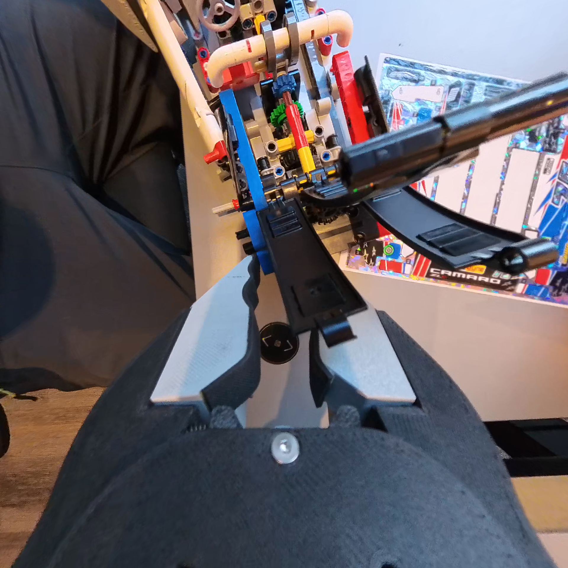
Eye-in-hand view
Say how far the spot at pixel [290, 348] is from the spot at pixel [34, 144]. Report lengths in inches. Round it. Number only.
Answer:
15
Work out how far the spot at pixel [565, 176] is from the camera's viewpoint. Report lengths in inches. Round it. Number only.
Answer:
7
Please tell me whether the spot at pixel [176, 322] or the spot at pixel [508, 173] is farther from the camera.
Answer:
spot at pixel [508, 173]
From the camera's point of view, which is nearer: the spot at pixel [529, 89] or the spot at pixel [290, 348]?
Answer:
spot at pixel [529, 89]
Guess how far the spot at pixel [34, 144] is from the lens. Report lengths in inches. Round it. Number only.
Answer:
11
